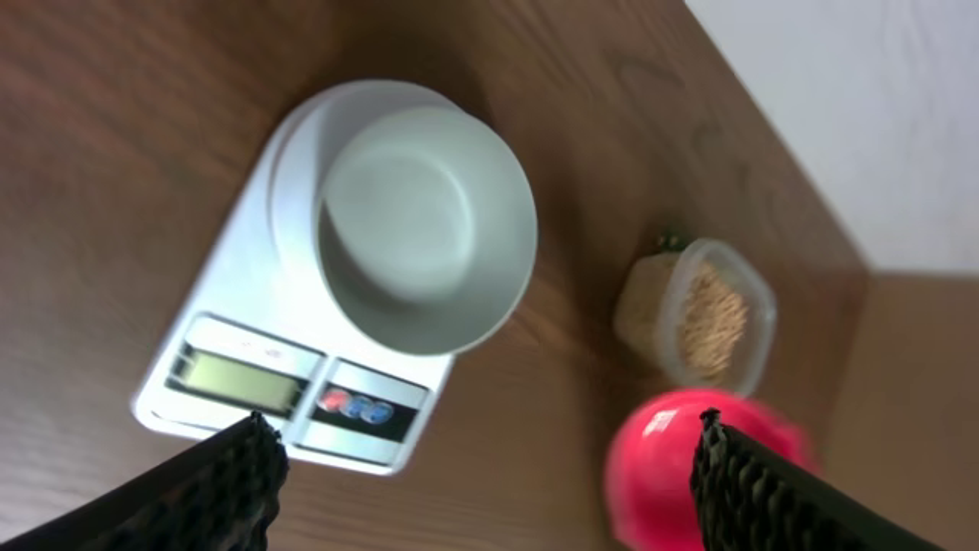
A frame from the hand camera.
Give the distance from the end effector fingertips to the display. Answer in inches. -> 8.0 inches
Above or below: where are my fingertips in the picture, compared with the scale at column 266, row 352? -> below
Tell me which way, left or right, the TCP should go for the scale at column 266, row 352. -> left
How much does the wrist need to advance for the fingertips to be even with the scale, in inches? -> 5.6 inches
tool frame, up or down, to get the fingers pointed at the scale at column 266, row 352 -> down
